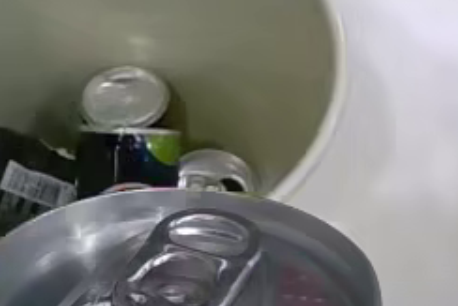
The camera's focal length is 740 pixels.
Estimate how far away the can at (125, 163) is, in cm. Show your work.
Actual span ≈ 5.0 cm
Endpoints: (77, 163), (177, 163)
Span in the image = 177 - 77 = 100 px
Distance from the camera = focal length * actual span / span in the image = 740 * 5.0 / 100 = 37.0 cm
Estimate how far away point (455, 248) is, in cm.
51.6
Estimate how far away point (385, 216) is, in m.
0.524
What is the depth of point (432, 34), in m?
0.600
